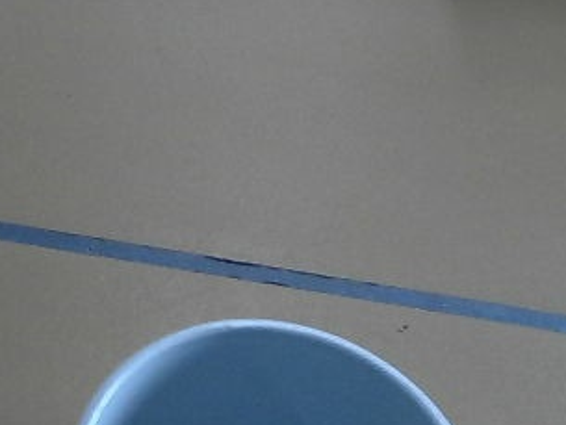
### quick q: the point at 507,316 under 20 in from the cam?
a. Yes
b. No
a. Yes

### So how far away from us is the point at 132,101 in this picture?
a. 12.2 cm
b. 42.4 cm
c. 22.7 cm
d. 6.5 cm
b. 42.4 cm

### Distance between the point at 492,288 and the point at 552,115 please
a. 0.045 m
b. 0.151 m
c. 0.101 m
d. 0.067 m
b. 0.151 m

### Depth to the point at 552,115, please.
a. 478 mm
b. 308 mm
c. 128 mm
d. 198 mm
a. 478 mm

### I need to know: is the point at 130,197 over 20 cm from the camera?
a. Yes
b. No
a. Yes

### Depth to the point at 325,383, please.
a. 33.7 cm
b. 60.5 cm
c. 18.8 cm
c. 18.8 cm

